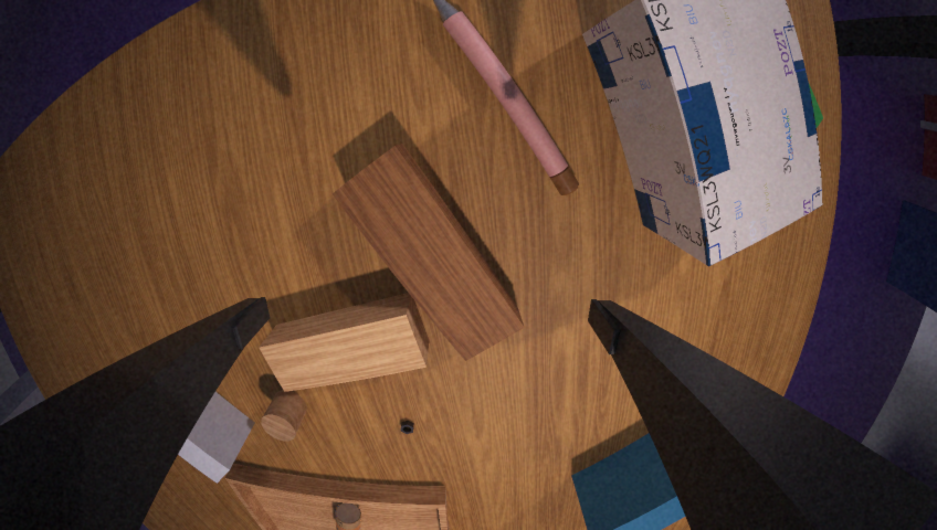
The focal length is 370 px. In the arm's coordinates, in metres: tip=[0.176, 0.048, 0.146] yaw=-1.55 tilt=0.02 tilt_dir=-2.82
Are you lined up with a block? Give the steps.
Block: at (430, 252)
Spot straight below the gripper: (435, 233)
Error right in the image ≈ -0.003 m
Error up in the image ≈ -0.011 m
Image right, in the arm's axes = (cos(yaw), sin(yaw)) = (cos(-1.55), sin(-1.55)) = (0.021, -1.000)
Image up, in the arm's axes = (-sin(yaw), cos(yaw)) = (1.000, 0.021)
Move = error right × image right + error up × image up = -0.003 × (0.021, -1.000) + (-0.011) × (1.000, 0.021) = (-0.011, 0.003) m
New position = tip + move = (0.176, 0.048) + (-0.011, 0.003) = (0.165, 0.051) m
Distance to move = √((-0.011)² + 0.003²) = 0.011 m
Lined up (within 0.02 m)? 0.011 < 0.02, so yes
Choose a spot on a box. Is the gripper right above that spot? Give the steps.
Box: at (711, 118)
Spot straight below the gripper: (435, 233)
Error right in the image ≈ 0.112 m
Error up in the image ≈ 0.064 m
Image right, in the arm's axes = (cos(yaw), sin(yaw)) = (cos(-1.55), sin(-1.55)) = (0.021, -1.000)
Image up, in the arm's axes = (-sin(yaw), cos(yaw)) = (1.000, 0.021)
Move = error right × image right + error up × image up = 0.112 × (0.021, -1.000) + 0.064 × (1.000, 0.021) = (0.066, -0.111) m
New position = tip + move = (0.176, 0.048) + (0.066, -0.111) = (0.242, -0.063) m
Distance to move = √(0.066² + (-0.111)²) = 0.129 m
Lined up (within 0.02 m)? 0.129 ≥ 0.02, so no
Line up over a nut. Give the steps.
Nut: at (408, 428)
Spot straight below the gripper: (435, 233)
Error right in the image ≈ -0.027 m
Error up in the image ≈ -0.161 m
Image right, in the arm's axes = (cos(yaw), sin(yaw)) = (cos(-1.55), sin(-1.55)) = (0.021, -1.000)
Image up, in the arm's axes = (-sin(yaw), cos(yaw)) = (1.000, 0.021)
Move = error right × image right + error up × image up = -0.027 × (0.021, -1.000) + (-0.161) × (1.000, 0.021) = (-0.162, 0.024) m
New position = tip + move = (0.176, 0.048) + (-0.162, 0.024) = (0.014, 0.072) m
Distance to move = √((-0.162)² + 0.024²) = 0.164 m
Lined up before the move (within 0.02 m)? 0.164 ≥ 0.02, so no
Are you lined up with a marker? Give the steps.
Marker: at (508, 96)
Spot straight below the gripper: (435, 233)
Error right in the image ≈ 0.035 m
Error up in the image ≈ 0.067 m
Image right, in the arm's axes = (cos(yaw), sin(yaw)) = (cos(-1.55), sin(-1.55)) = (0.021, -1.000)
Image up, in the arm's axes = (-sin(yaw), cos(yaw)) = (1.000, 0.021)
Move = error right × image right + error up × image up = 0.035 × (0.021, -1.000) + 0.067 × (1.000, 0.021) = (0.068, -0.034) m
New position = tip + move = (0.176, 0.048) + (0.068, -0.034) = (0.244, 0.014) m
Distance to move = √(0.068² + (-0.034)²) = 0.076 m
Lined up (within 0.02 m)? 0.076 ≥ 0.02, so no
